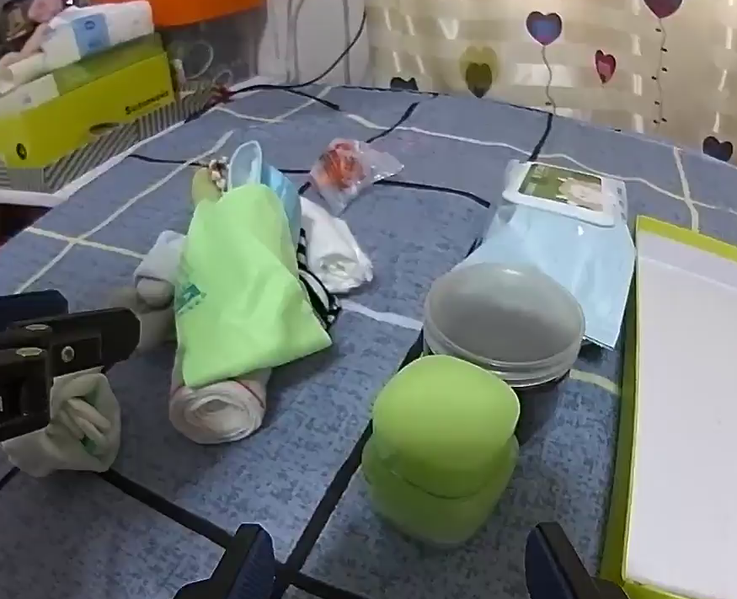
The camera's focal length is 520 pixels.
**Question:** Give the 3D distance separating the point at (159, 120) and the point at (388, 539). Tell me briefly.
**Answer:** ~25.8 inches

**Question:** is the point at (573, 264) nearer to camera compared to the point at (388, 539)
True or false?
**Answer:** false

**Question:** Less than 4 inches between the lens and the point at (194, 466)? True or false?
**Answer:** false

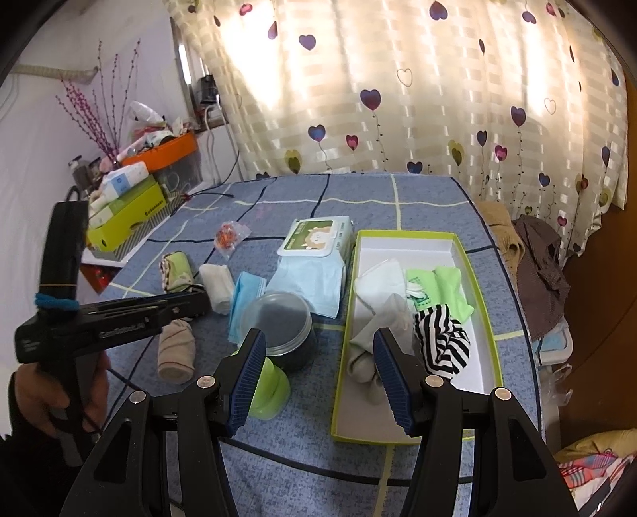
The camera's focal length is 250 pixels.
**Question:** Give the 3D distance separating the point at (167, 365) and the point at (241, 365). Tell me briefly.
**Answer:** ~7.7 inches

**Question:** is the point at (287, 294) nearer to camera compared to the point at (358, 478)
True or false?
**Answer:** false

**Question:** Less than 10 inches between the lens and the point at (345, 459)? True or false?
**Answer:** true

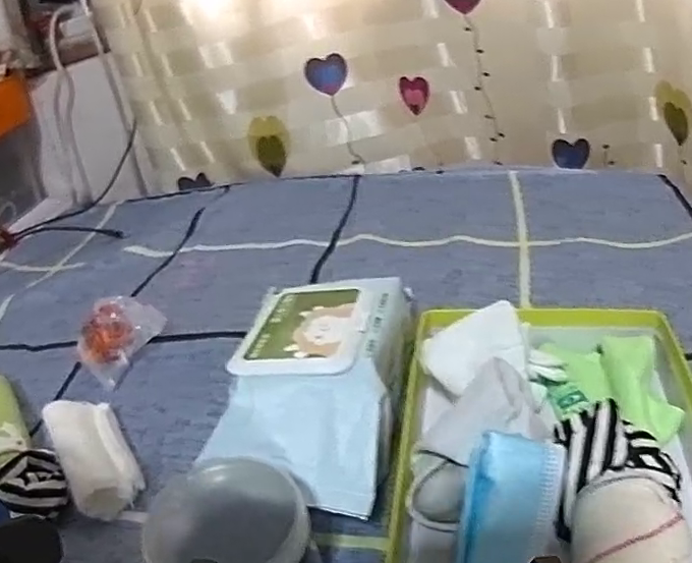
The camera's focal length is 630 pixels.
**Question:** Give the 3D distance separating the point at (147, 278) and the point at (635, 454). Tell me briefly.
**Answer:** ~17.5 inches

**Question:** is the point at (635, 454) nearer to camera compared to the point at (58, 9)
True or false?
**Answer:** true

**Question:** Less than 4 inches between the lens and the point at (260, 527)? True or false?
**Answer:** false

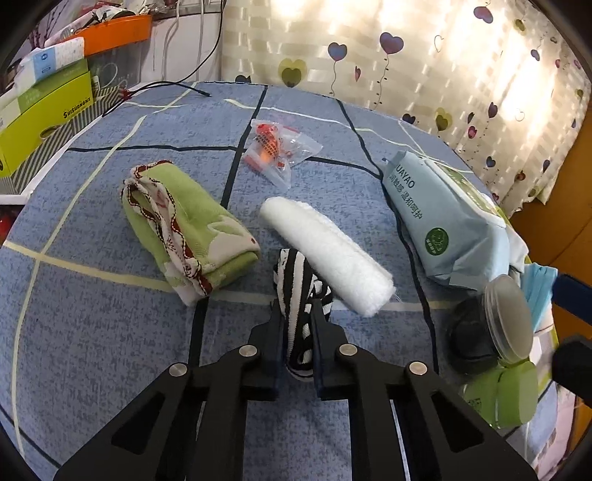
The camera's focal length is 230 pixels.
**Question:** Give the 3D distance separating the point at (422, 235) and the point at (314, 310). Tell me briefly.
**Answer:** ~5.3 inches

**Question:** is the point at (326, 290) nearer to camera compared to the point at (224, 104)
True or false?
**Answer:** true

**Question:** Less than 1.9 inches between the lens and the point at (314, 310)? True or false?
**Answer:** false

